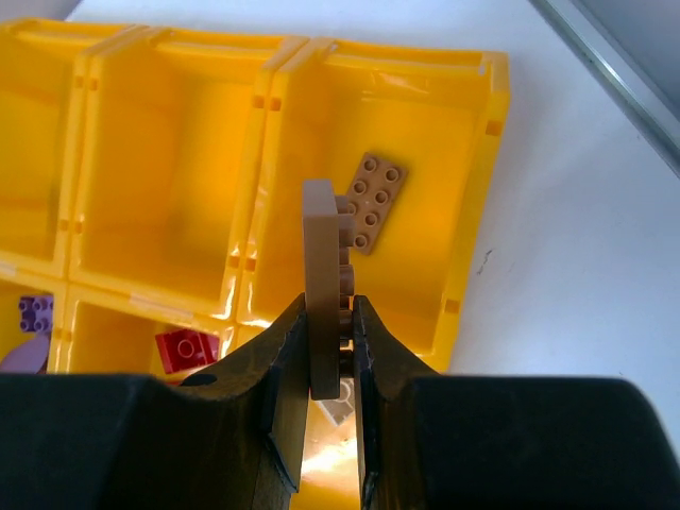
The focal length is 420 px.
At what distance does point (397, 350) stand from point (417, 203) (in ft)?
0.649

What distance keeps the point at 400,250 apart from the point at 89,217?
0.199 metres

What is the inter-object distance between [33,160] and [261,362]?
356mm

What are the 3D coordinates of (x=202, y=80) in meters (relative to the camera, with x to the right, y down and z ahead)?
(-0.109, -0.128, 0.308)

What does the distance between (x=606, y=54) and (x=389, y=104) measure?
137 mm

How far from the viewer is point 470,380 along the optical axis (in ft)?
0.110

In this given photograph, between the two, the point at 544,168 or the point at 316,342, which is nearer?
the point at 316,342

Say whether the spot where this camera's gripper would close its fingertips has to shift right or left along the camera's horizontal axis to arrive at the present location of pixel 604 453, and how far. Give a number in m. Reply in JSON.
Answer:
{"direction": "right", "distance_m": 0.024}

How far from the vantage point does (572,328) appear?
264 millimetres

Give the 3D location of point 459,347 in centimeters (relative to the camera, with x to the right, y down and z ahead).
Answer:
(7.5, 6.4, 28.1)

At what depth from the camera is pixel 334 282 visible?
0.119 meters

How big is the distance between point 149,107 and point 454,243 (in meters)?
0.227

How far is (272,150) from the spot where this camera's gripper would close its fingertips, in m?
0.110

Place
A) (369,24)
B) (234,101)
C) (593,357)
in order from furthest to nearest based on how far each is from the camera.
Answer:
(234,101), (369,24), (593,357)

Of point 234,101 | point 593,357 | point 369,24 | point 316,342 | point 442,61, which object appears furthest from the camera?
point 234,101

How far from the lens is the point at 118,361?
30.2 centimetres

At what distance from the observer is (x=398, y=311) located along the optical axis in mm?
286

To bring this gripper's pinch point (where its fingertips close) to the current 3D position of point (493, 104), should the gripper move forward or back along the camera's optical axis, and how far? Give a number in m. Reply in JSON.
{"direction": "forward", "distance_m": 0.049}

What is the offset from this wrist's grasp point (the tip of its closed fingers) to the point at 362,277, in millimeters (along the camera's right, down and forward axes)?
(15, -1, 142)

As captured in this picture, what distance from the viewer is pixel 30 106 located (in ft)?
1.059

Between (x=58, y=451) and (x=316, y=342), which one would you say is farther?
(x=316, y=342)

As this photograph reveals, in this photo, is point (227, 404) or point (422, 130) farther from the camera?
point (422, 130)

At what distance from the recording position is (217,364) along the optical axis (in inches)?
3.25

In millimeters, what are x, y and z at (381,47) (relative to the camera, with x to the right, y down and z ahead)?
(20, -124, 250)

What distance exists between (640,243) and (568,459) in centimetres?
27.7

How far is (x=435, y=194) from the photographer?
277 millimetres

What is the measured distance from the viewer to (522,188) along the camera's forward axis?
26.7cm
